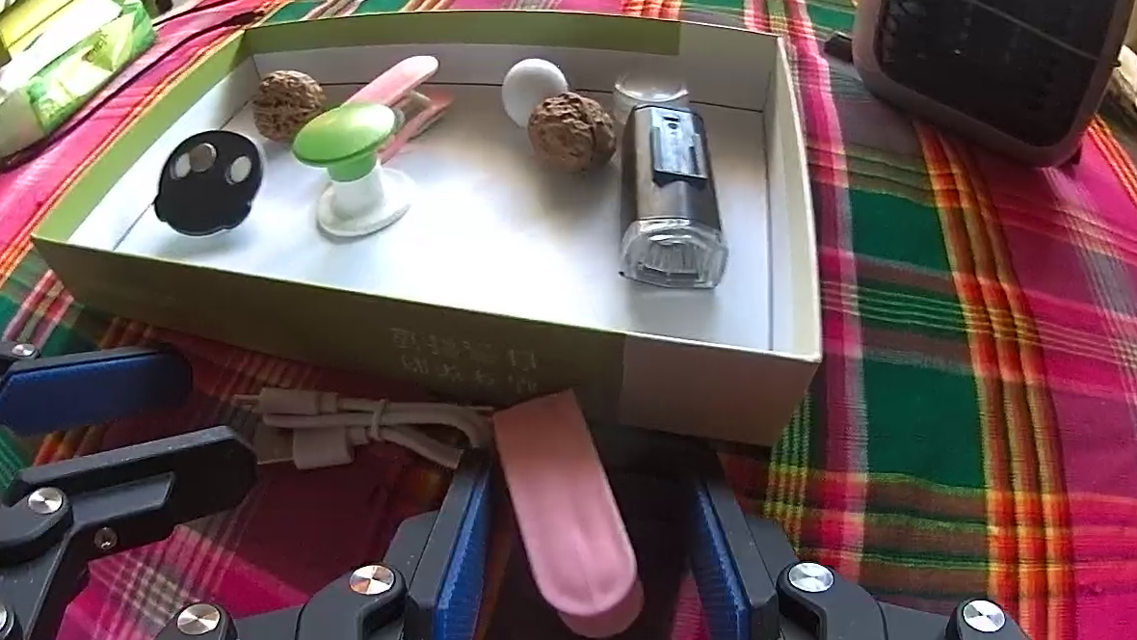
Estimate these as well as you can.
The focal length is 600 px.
If a cord tied at the lens exactly reached the white ball, would it be too short for the pink clip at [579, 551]? no
If y coordinates were measured upward from the bottom edge of the photo, which of the white ball or the pink clip would have the smaller y? the pink clip
